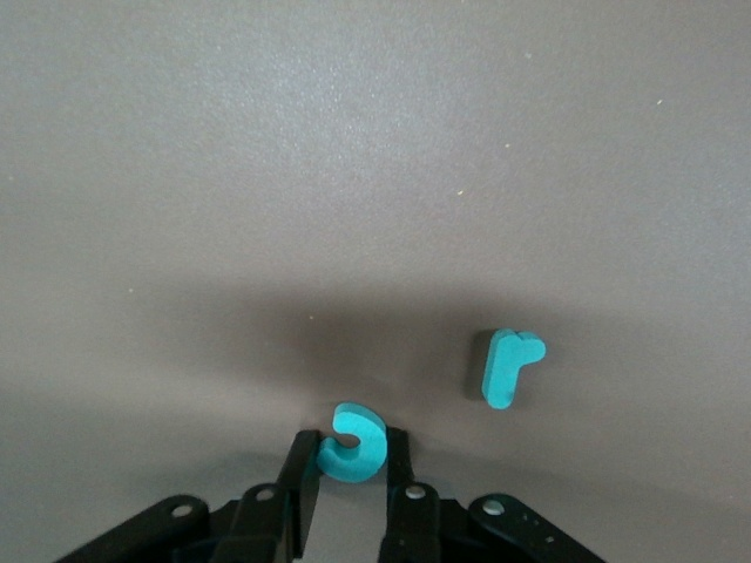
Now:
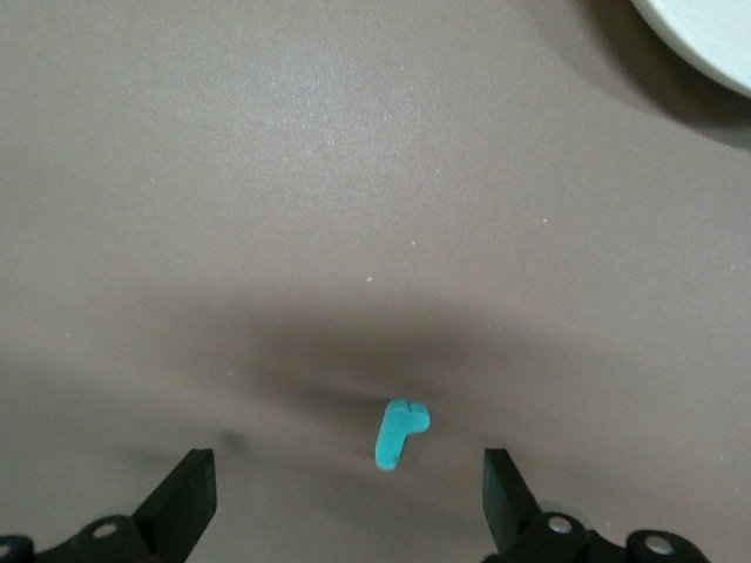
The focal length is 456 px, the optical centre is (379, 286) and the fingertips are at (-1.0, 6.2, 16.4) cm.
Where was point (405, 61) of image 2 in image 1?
out of view
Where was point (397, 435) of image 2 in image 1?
[509, 368]
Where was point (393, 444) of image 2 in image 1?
[505, 377]
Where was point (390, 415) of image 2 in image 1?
[500, 346]
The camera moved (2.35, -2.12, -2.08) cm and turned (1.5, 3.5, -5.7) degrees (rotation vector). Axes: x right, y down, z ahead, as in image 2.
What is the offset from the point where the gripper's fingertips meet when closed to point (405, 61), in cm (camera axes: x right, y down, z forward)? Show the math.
Match in image 1: out of view, so can't triangulate
Depth by eye ≈ 15.9 cm
Right of the camera = (x − centre x) × depth ÷ focal length = (405 − 379) × 15.9 ÷ 456 = 0.9 cm
Down from the camera = (y − centre y) × depth ÷ focal length = (61 − 286) × 15.9 ÷ 456 = -7.8 cm
From the fingertips = (right, down, depth) − fingertips = (0.9, -7.8, 15.9) − (-1.0, 6.2, 16.4) = (1.9, -14.0, -0.5) cm
Between the fingers? no
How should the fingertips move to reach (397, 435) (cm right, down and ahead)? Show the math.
Match in image 1: (509, 368)
Lens distortion: small
With the camera's turn undone = (509, 368) rotated by (-1.5, -3.5, 5.7) degrees = (471, 390)
Parallax in x = 471 − 397 = 74 px
Pixels from centre = 471 − 379 = 92 px
Depth = (focal length × move right − pixels from centre × move ahead) ÷ parallax = (456 × 2.35 − 92 × (-2.08)) ÷ 74 = (1071.6 − (-191.36)) ÷ 74 = 1262.96 ÷ 74 = 17.1 cm
Right of the camera = (x − centre x) × depth ÷ focal length = (397 − 379) × 17.1 ÷ 456 = 0.7 cm
Down from the camera = (y − centre y) × depth ÷ focal length = (435 − 286) × 17.1 ÷ 456 = 5.6 cm
From the fingertips = (right, down, depth) − fingertips = (0.7, 5.6, 17.1) − (-1.0, 6.2, 16.4) = (1.7, -0.6, 0.7) cm
Between the fingers? maybe
